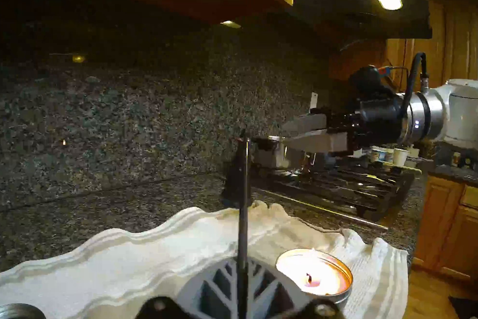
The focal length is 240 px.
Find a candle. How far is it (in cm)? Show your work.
Location: (319, 274)
Edges: (278, 258), (350, 285)
Apparent span = √((350 - 278)² + (285 - 258)²) = 77 px
True span ≈ 7.6 cm
Depth = focal length × true span / apparent span = 240 × 7.6 / 77 = 23.7 cm
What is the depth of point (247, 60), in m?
0.799
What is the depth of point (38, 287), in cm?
22.7
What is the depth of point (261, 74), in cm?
87.9
